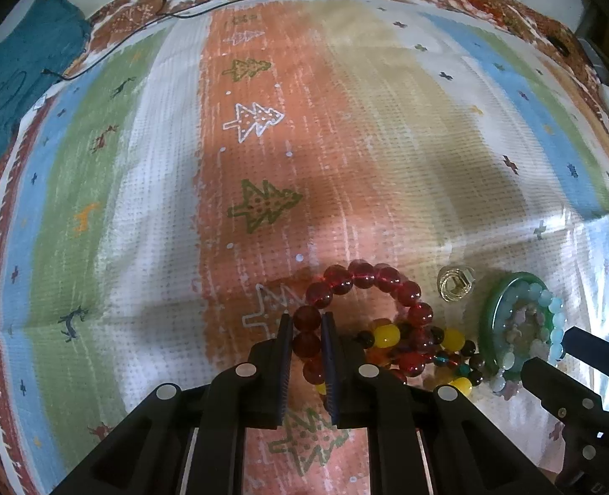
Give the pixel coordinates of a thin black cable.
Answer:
(134,29)

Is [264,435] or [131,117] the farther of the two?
[131,117]

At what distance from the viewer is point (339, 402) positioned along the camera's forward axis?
6.4 centimetres

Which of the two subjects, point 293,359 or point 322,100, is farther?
point 322,100

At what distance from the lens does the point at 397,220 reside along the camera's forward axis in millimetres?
137

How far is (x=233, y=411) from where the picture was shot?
57mm

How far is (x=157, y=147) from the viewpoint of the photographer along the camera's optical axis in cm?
15.7

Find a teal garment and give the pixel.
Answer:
[21, 67]

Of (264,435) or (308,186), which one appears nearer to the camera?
(264,435)

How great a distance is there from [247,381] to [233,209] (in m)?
0.097

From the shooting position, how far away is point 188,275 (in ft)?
0.418

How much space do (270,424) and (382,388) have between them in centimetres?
3.5

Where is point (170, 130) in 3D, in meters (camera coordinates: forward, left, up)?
(0.162, 0.101, 0.090)

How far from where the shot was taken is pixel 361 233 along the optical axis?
13.6cm

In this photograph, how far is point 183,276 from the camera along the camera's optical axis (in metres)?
0.127

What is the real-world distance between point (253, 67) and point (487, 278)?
23.9 cm

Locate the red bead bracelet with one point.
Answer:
(365, 277)

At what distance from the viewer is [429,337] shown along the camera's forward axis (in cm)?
11.4

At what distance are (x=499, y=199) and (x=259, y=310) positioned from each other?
0.563 feet

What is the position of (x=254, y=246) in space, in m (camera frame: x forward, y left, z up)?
(0.133, 0.026, 0.001)
